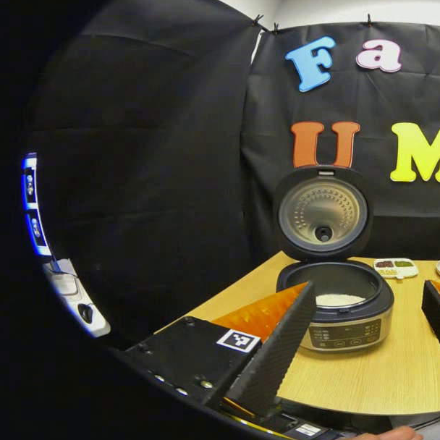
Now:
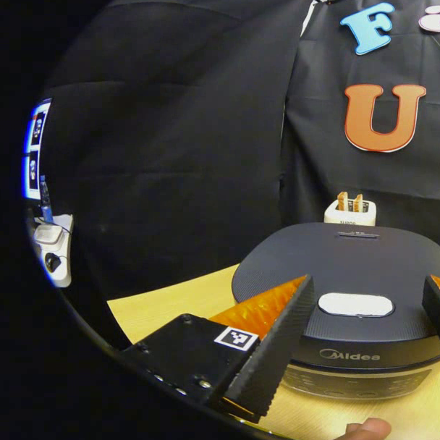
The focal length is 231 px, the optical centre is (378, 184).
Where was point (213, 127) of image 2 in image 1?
[182, 167]
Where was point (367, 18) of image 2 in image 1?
[310, 53]
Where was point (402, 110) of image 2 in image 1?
[340, 145]
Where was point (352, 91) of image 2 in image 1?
[298, 128]
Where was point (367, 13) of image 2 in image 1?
[310, 48]
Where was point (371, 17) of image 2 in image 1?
[314, 52]
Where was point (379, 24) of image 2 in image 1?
[320, 61]
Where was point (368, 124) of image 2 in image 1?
[313, 158]
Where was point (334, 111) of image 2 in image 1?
[283, 147]
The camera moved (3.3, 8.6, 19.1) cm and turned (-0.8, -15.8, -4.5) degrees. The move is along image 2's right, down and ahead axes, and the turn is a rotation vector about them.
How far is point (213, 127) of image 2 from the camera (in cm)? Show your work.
In image 1: (182, 167)
Lens distortion: too large to triangulate
Depth by eye ≈ 62.1 cm
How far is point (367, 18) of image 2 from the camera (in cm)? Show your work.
In image 1: (310, 53)
Lens distortion: too large to triangulate
Depth by eye ≈ 79.9 cm
